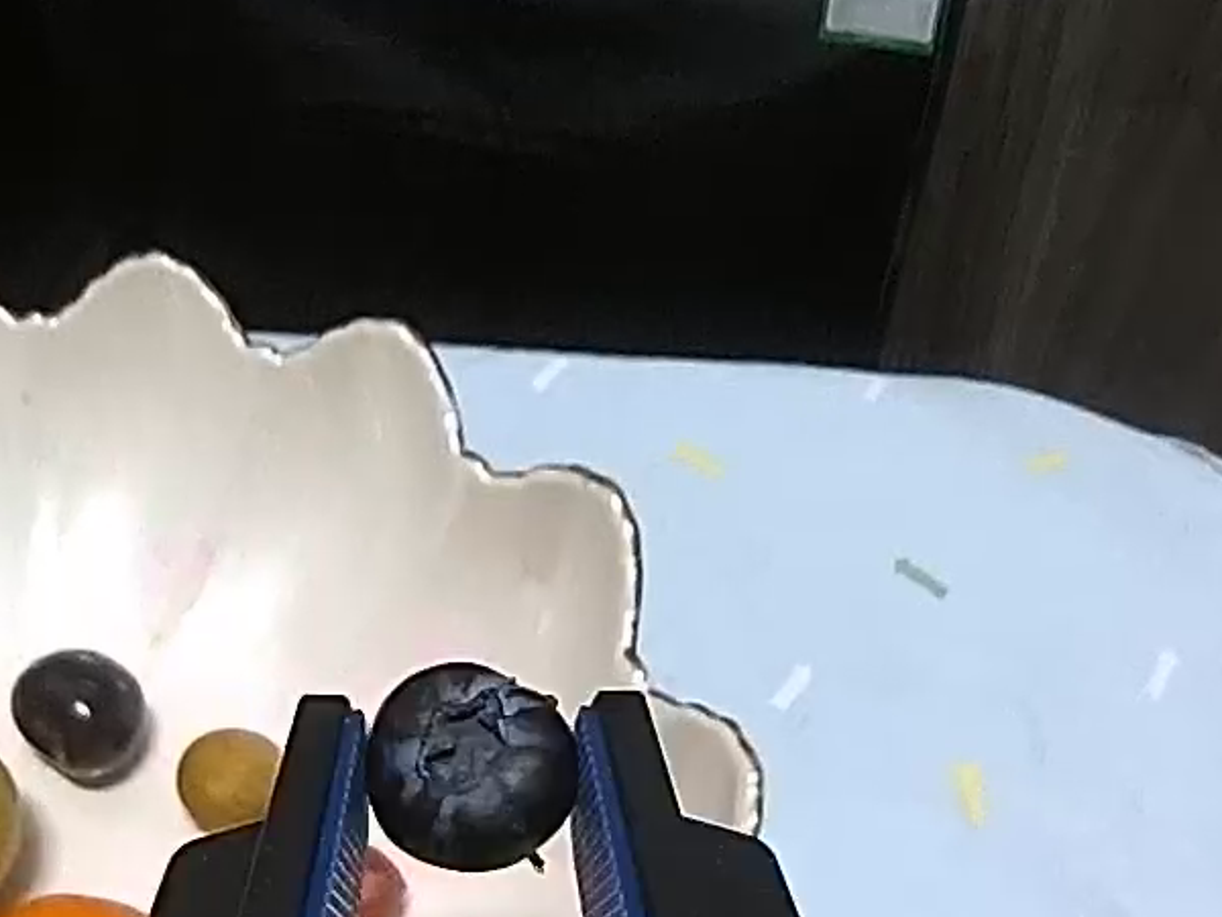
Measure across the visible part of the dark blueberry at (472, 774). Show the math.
True size ≈ 2.1 cm
Opposite edges: (472, 663), (472, 873)
Size in pixels = 873 - 663 = 210 px
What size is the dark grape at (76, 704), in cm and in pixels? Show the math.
True size ≈ 3.0 cm
Opposite edges: (39, 659), (131, 771)
Size in pixels = sqrt((131 - 39)^2 + (771 - 659)^2) = 145 px
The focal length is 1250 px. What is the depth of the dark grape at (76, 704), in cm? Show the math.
Distance = focal length * true size / size in pixels = 1250 * 3.0 / 145 = 25.9 cm
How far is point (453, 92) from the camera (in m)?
0.48
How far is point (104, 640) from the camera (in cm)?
27.6
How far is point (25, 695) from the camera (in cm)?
24.3
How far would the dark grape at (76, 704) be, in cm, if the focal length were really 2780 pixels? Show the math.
Distance = focal length * true size / size in pixels = 2780 * 3.0 / 145 = 57.5 cm
